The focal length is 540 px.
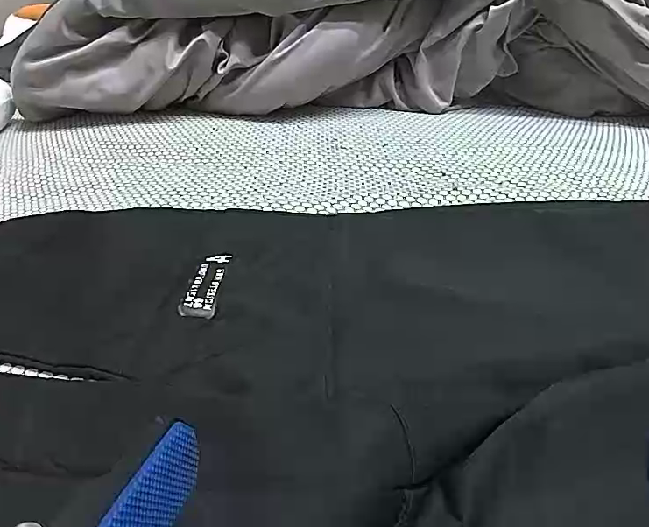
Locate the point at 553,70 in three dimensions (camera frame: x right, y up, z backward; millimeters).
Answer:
(376, 332, -822)

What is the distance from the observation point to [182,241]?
1.416 ft

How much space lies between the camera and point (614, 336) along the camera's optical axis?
0.325 meters

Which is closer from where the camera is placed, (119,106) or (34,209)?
(34,209)

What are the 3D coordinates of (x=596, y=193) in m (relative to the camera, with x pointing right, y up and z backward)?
(0.304, 0.082, -0.558)

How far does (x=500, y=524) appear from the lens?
191mm

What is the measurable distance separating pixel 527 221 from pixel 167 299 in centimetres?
32.8

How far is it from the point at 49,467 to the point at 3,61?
94.2cm

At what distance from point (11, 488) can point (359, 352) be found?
0.209 meters

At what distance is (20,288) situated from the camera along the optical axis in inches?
14.65

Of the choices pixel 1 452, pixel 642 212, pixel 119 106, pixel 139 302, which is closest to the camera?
pixel 1 452

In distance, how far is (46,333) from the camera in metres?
0.326

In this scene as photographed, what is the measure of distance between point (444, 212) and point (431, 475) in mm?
313

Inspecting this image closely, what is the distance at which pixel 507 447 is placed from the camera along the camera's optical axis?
0.739ft

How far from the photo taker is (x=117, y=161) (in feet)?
2.136

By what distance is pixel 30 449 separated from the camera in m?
0.238

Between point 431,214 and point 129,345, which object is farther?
point 431,214

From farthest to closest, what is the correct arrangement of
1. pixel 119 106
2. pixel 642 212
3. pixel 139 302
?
pixel 119 106, pixel 642 212, pixel 139 302

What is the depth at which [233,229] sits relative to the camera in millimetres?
451

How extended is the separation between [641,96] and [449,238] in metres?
0.581

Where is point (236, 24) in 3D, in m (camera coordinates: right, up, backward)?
(-0.140, 0.347, -0.738)

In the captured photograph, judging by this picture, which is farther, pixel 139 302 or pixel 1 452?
pixel 139 302

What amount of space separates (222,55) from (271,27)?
0.274 feet
